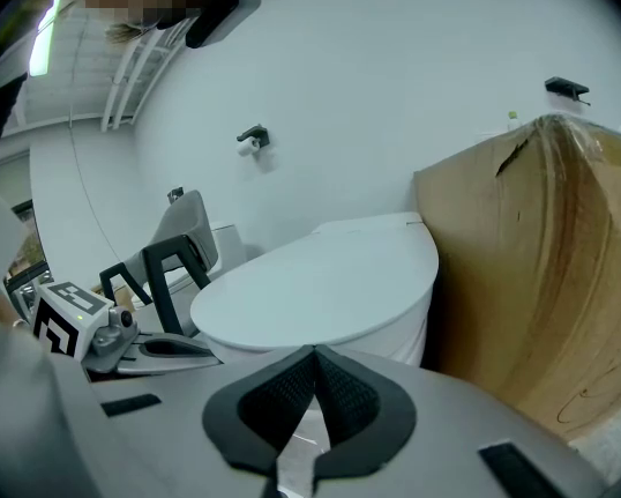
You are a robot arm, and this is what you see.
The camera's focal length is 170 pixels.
> distance camera the spot at column 292, row 151
approx. 0.903 metres
> distance camera the spot at column 176, row 364
approx. 0.113 metres
> distance camera the spot at column 320, row 180
approx. 0.900 metres
